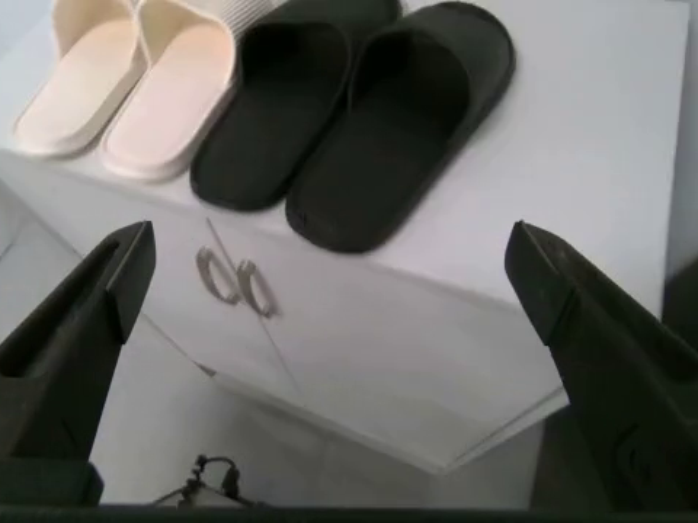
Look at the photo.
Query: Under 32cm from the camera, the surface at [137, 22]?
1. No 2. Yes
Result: 1. No
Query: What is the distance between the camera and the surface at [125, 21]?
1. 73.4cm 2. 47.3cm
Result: 2. 47.3cm
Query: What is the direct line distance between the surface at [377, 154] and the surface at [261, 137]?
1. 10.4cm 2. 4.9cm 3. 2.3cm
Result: 1. 10.4cm
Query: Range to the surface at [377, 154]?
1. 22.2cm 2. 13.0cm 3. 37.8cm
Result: 3. 37.8cm
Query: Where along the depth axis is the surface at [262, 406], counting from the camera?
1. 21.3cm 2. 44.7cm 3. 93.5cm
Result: 3. 93.5cm
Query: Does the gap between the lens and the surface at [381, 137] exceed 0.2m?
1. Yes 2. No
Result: 1. Yes
